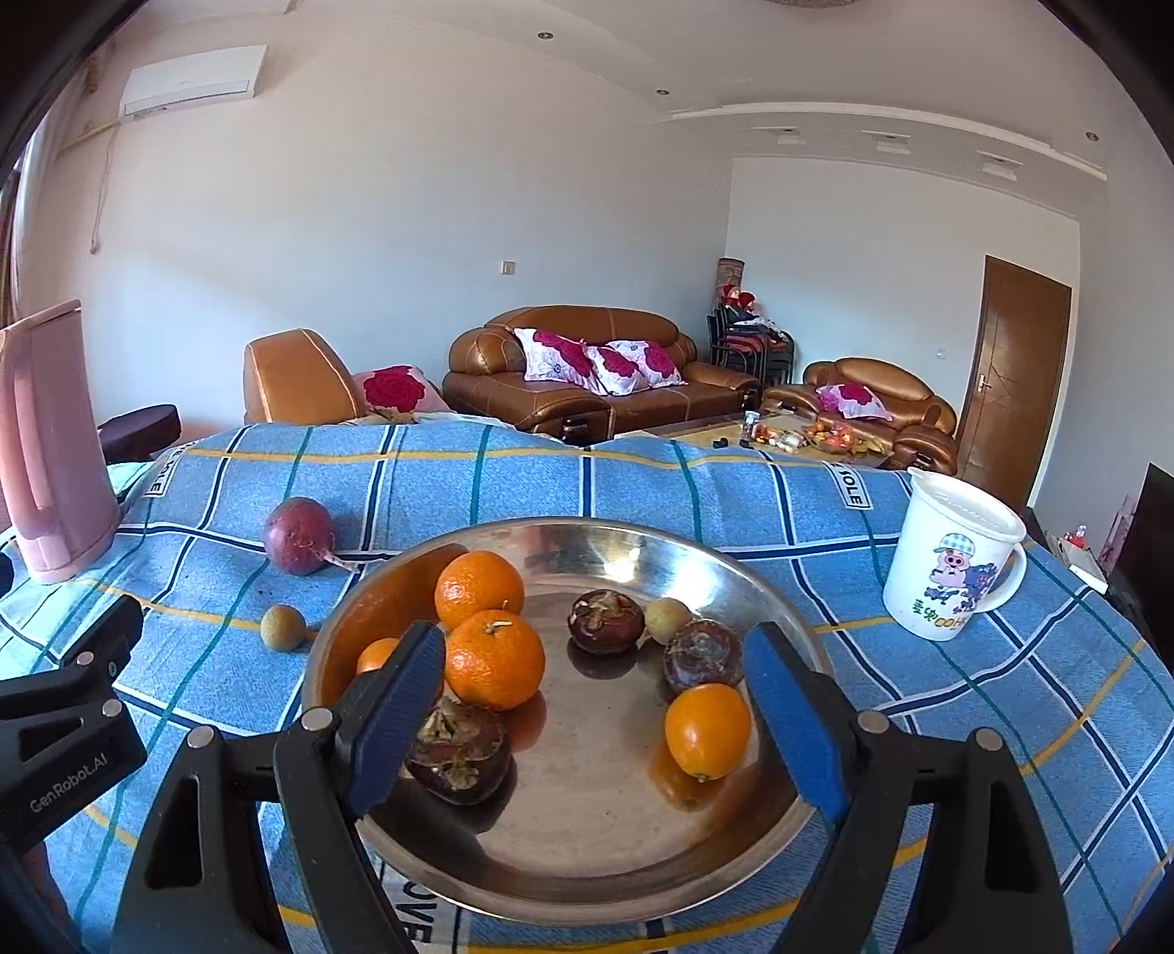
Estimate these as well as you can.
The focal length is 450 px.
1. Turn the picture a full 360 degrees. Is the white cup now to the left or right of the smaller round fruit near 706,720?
right
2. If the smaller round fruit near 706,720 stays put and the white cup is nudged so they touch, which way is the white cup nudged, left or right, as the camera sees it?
left
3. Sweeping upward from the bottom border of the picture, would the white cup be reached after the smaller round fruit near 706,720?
yes
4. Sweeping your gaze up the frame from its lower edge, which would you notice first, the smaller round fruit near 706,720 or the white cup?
the smaller round fruit
